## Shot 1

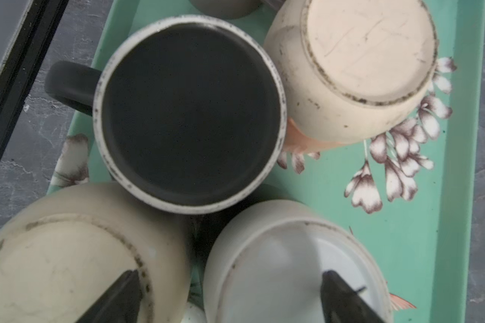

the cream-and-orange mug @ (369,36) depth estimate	121mm
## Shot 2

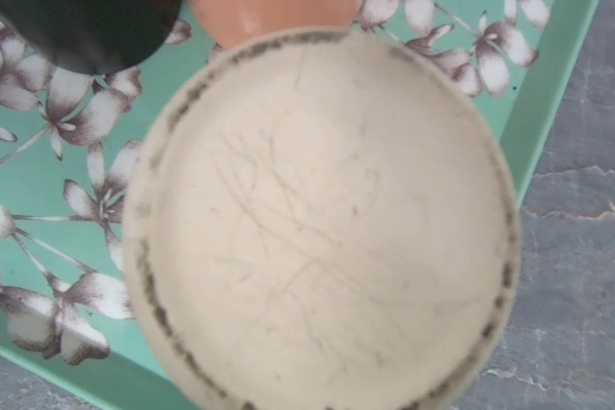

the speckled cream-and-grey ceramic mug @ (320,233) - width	70mm
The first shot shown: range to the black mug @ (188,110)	106mm
